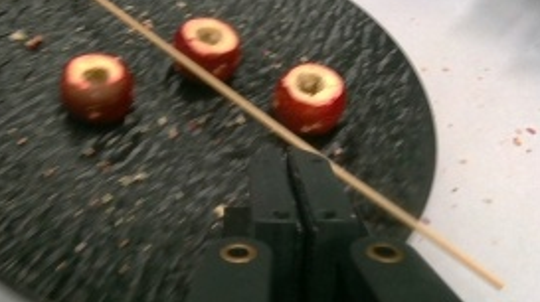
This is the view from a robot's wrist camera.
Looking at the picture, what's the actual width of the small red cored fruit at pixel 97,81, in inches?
~1.1 in
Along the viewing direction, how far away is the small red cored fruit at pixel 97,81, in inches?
~7.0 in
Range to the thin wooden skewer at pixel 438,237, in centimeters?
~17.9 cm
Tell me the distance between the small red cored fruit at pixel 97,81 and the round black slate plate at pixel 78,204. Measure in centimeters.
~5.3 cm
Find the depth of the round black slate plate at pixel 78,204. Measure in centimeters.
~15.5 cm
